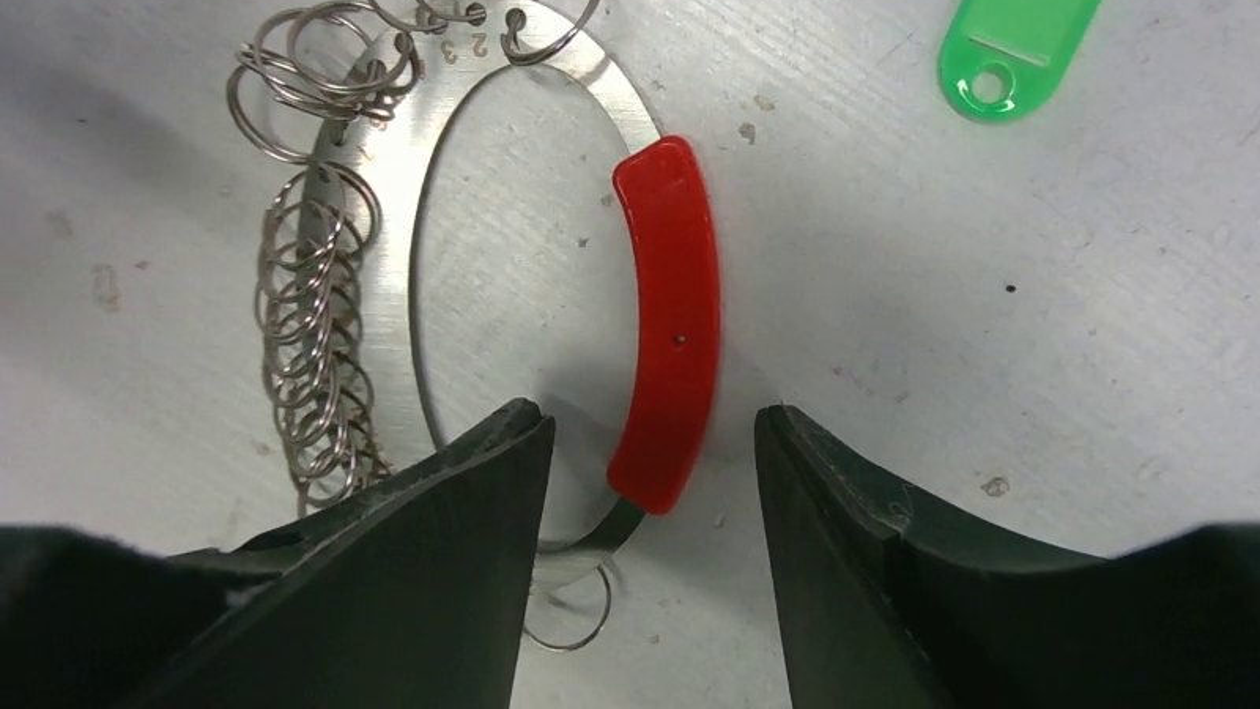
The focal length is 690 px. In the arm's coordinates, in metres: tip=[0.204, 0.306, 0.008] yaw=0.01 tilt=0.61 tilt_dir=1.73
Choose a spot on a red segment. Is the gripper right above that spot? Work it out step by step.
Red segment: at (655, 177)
Going straight down, the gripper lands at: (649, 411)
Offset right in the image ≈ 0.001 m
Offset up in the image ≈ 0.050 m
Image right, in the arm's axes = (cos(yaw), sin(yaw)) = (cos(0.01), sin(0.01)) = (1.000, 0.010)
Image up, in the arm's axes = (-sin(yaw), cos(yaw)) = (-0.010, 1.000)
Move = offset right × image right + offset up × image up = 0.001 × (1.000, 0.010) + 0.050 × (-0.010, 1.000) = (0.001, 0.050) m
Target = tip + move = (0.204, 0.306) + (0.001, 0.050) = (0.205, 0.356) m
Length of the move = √(0.001² + 0.050²) = 0.050 m
Lined up (within 0.02 m)? 0.050 ≥ 0.02, so no
